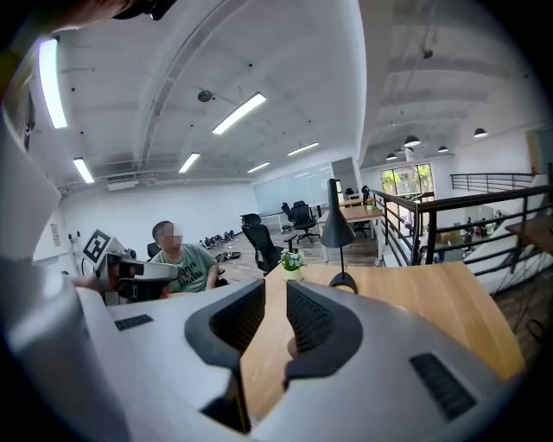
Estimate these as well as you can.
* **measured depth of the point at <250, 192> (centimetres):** 697.5
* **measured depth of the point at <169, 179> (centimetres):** 369.5
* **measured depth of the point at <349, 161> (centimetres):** 452.4
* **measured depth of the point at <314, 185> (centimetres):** 527.5
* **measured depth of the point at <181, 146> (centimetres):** 325.0
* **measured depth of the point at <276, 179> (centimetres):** 593.9
